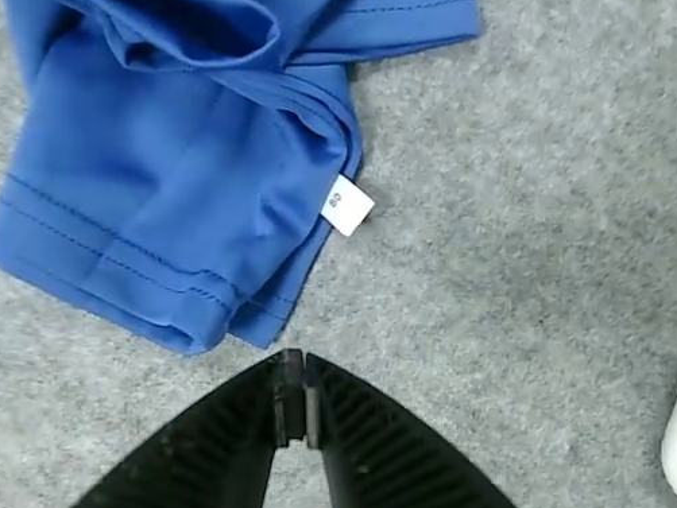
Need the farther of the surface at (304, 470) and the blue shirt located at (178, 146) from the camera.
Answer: surface at (304, 470)
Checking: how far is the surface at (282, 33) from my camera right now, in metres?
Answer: 0.165
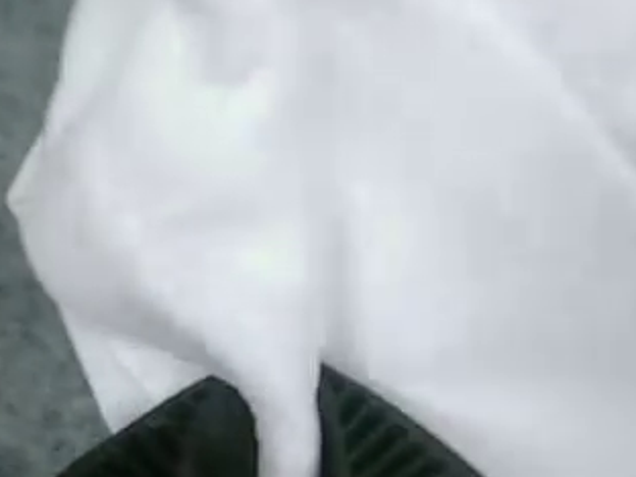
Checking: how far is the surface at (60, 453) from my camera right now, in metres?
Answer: 0.122
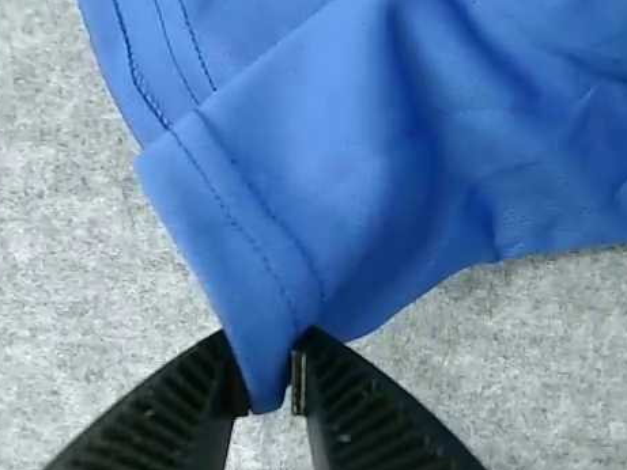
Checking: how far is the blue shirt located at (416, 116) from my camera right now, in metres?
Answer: 0.140
